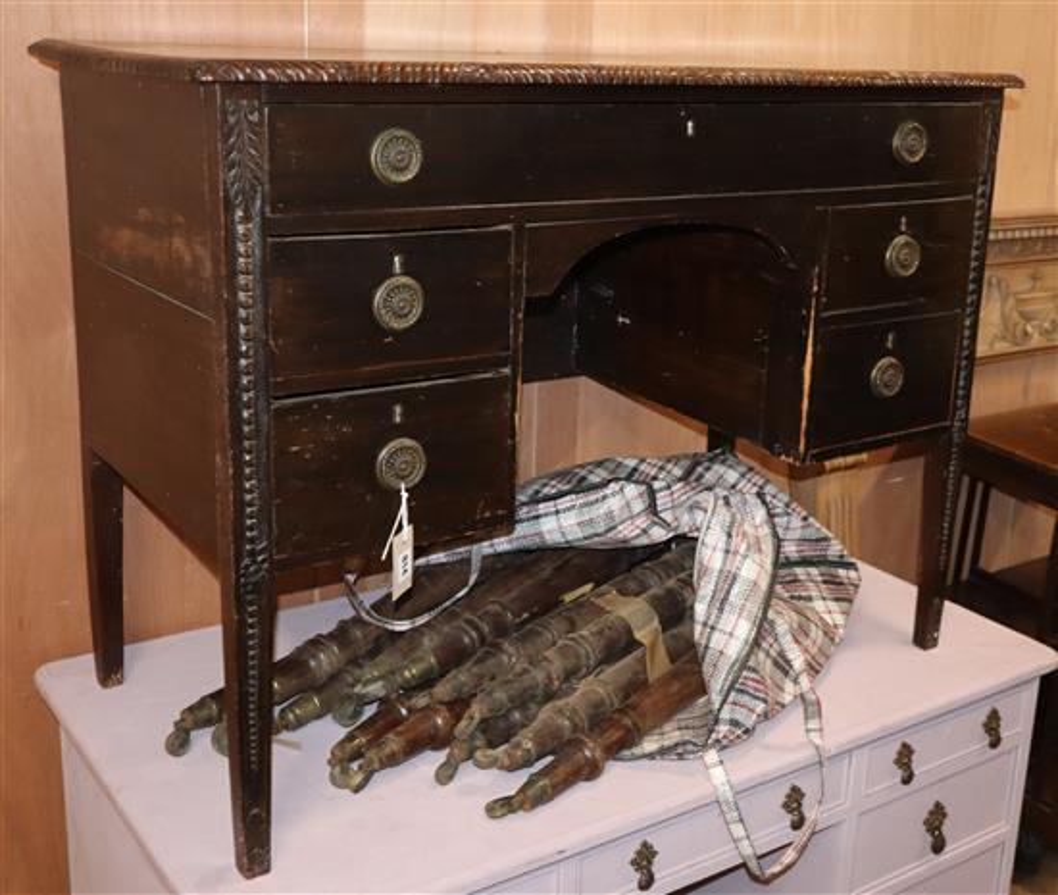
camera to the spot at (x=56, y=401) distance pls roughly 268.8 centimeters
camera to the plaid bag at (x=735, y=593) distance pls roughly 263.0 centimeters
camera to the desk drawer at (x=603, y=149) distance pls roughly 236.9 centimeters
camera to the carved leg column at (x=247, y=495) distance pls roughly 221.2 centimeters
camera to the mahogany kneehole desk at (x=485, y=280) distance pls roughly 230.8 centimeters
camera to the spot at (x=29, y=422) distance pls roughly 267.6 centimeters
